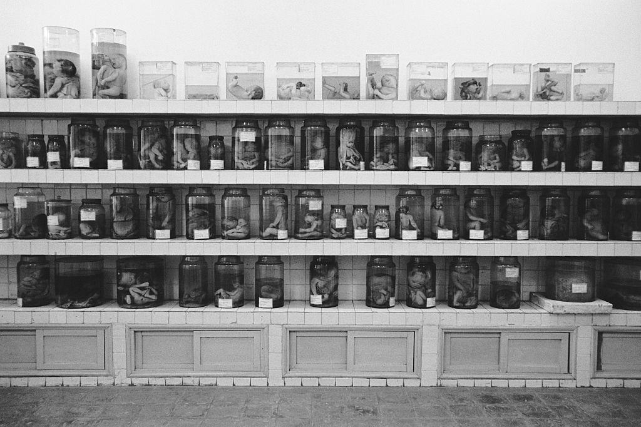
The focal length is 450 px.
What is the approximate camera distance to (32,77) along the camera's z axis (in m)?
2.85

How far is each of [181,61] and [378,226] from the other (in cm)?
172

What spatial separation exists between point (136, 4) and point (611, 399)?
3880 mm

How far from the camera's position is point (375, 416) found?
7.94 ft

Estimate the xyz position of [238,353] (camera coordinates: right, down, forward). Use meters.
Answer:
(-0.50, 0.86, 2.81)

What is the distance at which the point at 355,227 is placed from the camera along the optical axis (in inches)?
112

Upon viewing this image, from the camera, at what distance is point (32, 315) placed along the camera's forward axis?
110 inches

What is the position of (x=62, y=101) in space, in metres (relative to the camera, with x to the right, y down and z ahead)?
(-1.55, -0.68, 2.73)

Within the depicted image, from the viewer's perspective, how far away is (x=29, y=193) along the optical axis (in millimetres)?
2949

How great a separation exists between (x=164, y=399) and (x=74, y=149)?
161cm

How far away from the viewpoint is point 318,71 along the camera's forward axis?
10.1 feet

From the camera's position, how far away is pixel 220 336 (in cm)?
279

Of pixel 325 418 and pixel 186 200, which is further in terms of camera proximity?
pixel 186 200

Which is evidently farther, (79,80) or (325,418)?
(79,80)

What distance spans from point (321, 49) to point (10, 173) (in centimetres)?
210

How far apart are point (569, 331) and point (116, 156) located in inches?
118

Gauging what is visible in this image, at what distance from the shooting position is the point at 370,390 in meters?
2.74

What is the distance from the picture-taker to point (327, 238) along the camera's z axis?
3.04m

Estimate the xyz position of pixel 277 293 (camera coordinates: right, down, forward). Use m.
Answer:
(-0.27, 0.51, 2.89)

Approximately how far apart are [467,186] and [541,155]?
0.49 m
